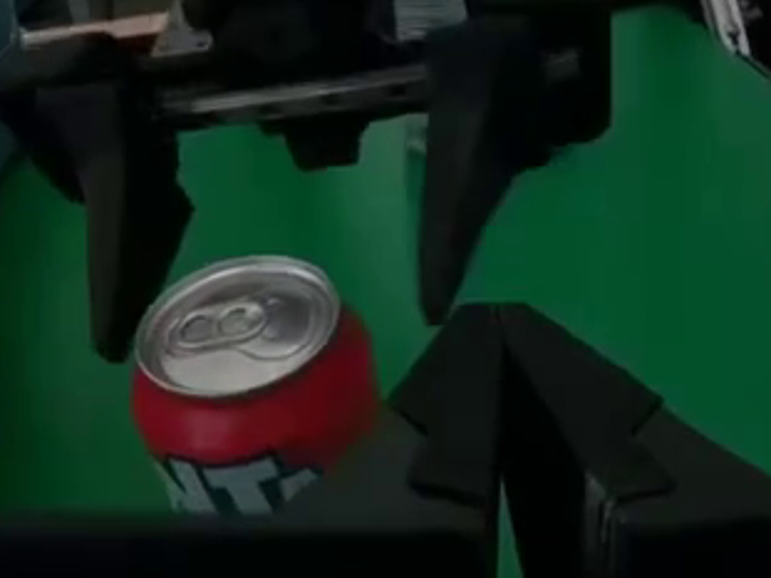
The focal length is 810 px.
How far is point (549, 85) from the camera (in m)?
0.235
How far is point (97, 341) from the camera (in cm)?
21.0
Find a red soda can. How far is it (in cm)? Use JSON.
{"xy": [254, 390], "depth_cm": 19.0}
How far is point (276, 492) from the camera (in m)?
0.193
